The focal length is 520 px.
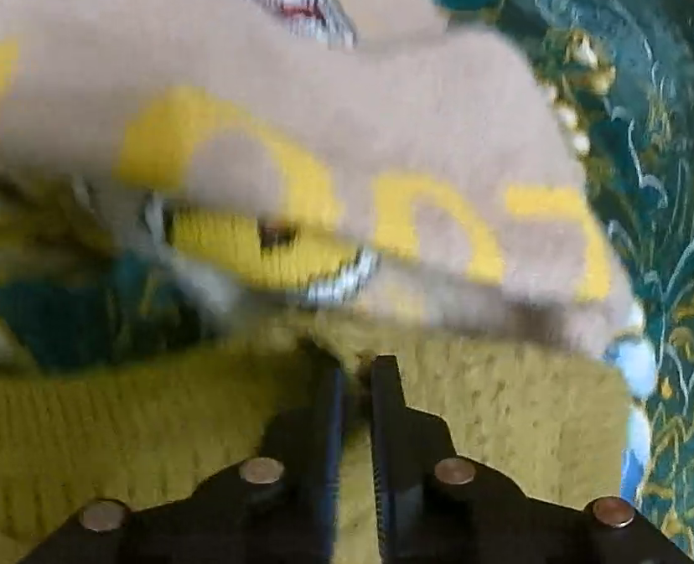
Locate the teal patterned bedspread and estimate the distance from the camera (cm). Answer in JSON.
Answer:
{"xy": [634, 112], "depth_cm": 31.9}

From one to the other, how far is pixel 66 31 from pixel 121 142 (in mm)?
37

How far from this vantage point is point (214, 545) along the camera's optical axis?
66 mm

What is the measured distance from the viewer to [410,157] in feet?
0.545

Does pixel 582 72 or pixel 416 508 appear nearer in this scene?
pixel 416 508

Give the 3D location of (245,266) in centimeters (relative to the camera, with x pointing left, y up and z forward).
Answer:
(2.8, 0.4, 14.2)

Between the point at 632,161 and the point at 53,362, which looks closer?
the point at 53,362

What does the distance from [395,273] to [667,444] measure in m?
0.222

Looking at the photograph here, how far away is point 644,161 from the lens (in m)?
0.307

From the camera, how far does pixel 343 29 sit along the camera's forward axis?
0.217 metres

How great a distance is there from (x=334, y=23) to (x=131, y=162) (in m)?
0.144

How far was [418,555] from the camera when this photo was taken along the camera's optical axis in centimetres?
7.1

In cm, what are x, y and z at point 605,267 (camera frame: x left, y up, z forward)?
(-10.6, 0.4, 19.4)

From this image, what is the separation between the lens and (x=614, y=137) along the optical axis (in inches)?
11.89

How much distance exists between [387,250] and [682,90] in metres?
0.380

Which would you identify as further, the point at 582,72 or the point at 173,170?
the point at 582,72

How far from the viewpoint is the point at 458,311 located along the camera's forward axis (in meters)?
0.174

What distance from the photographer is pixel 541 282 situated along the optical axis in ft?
0.587
